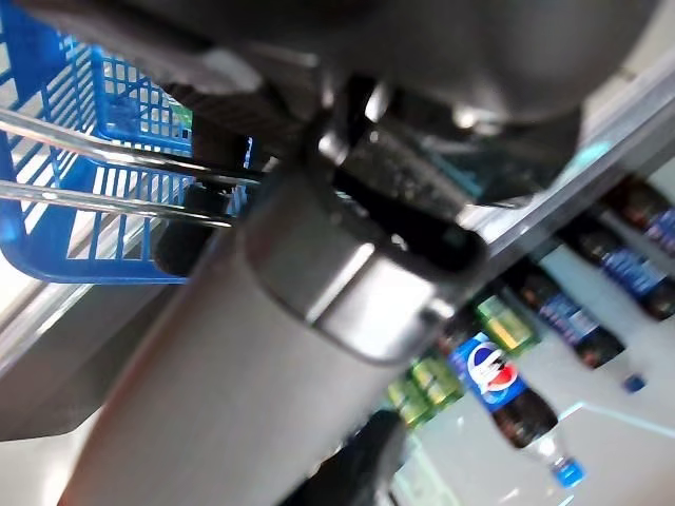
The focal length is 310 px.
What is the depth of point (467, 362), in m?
0.361
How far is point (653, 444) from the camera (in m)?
0.427
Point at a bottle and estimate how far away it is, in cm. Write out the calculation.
Position in the image: (523, 416)
Endpoints: (492, 418), (529, 388)
Apparent size = √((529 − 492)² + (418 − 388)²) = 48 px
Physical size ≈ 5.1 cm
Depth = focal length × physical size ÷ apparent size = 310 × 5.1 ÷ 48 = 32.9 cm
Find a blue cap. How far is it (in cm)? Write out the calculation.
Position in the image: (571, 473)
Endpoints: (560, 483), (579, 464)
Apparent size = √((579 − 560)² + (483 − 464)²) = 27 px
Physical size ≈ 2.6 cm
Depth = focal length × physical size ÷ apparent size = 310 × 2.6 ÷ 27 = 29.9 cm
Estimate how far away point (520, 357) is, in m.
0.520
